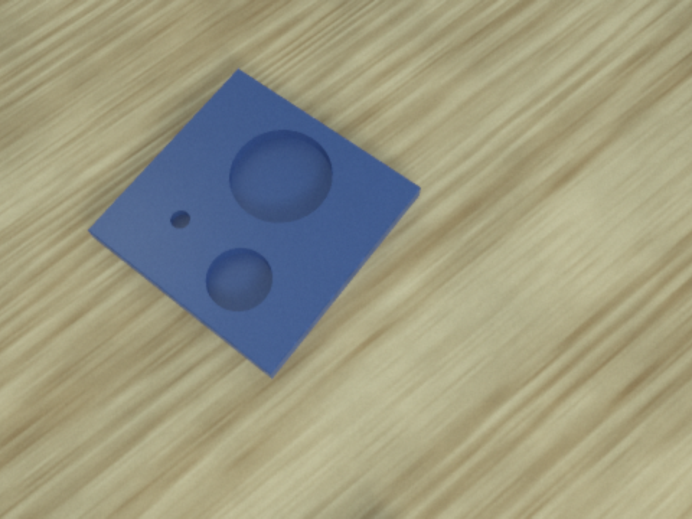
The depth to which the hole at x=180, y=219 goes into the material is 0.004 m.
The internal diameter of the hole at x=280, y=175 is 0.042 m.
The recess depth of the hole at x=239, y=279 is 0.006 m.
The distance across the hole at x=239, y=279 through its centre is 0.026 m.
